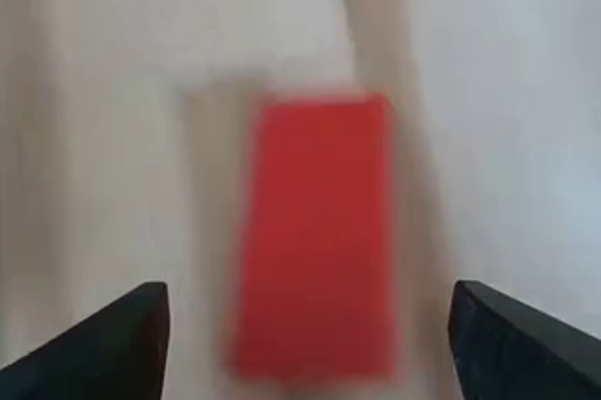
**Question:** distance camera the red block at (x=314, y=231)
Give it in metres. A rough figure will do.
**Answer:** 0.12

